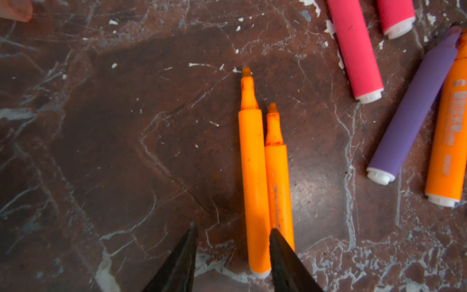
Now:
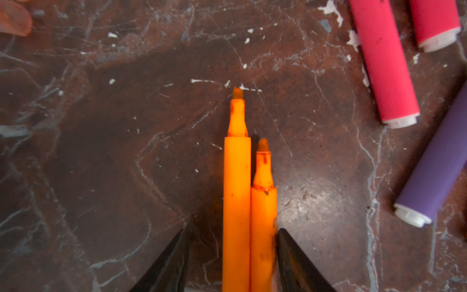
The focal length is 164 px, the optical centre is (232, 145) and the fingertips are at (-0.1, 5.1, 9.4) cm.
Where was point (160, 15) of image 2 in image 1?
[158, 4]
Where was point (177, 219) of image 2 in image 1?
[180, 190]
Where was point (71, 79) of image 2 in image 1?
[74, 64]
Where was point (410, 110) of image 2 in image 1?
[376, 86]
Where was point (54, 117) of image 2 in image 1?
[58, 100]
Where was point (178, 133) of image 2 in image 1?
[179, 112]
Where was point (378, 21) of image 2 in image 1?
[349, 11]
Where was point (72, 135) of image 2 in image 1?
[77, 116]
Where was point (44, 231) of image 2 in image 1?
[53, 208]
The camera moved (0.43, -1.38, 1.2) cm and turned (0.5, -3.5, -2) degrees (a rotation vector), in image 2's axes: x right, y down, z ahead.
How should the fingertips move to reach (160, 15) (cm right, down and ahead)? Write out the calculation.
Same point in image 1: (158, 4)
Lens distortion: small
With the camera's turn undone = (158, 4) rotated by (-0.5, 3.5, 2) degrees = (175, 8)
Parallax in x = 175 − 160 = 15 px
Pixels from centre = 175 − 232 = -57 px
Depth = (focal length × move right − pixels from centre × move ahead) / parallax = (164 × 0.43 − (-57) × 1.2) / 15 = (70.52 − (-68.4)) / 15 = 138.92 / 15 = 9.3 cm
Right of the camera ≈ -4.1 cm
Down from the camera ≈ -6.9 cm
From the fingertips = (right, down, depth) − fingertips = (-4.1, -6.9, 9.3) − (-0.1, 5.1, 9.4) = (-4.0, -12.0, -0.1) cm
Between the fingers? no
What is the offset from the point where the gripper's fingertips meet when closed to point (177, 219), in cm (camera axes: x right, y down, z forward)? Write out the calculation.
Same point in image 1: (180, 190)
Lens distortion: small
With the camera's turn undone = (180, 190) rotated by (-0.5, 3.5, 2) degrees = (189, 189)
Parallax in y = 189 − 219 = -30 px
Pixels from centre = 189 − 145 = 44 px
Depth = (focal length × move down − pixels from centre × move ahead) / parallax = (164 × (-1.38) − 44 × 1.2) / (-30) = (-226.32 − 52.8) / (-30) = -279.12 / (-30) = 9.3 cm
Right of the camera ≈ -3.1 cm
Down from the camera ≈ 3.9 cm
From the fingertips = (right, down, depth) − fingertips = (-3.1, 3.9, 9.3) − (-0.1, 5.1, 9.4) = (-3.0, -1.2, -0.1) cm
Between the fingers? maybe
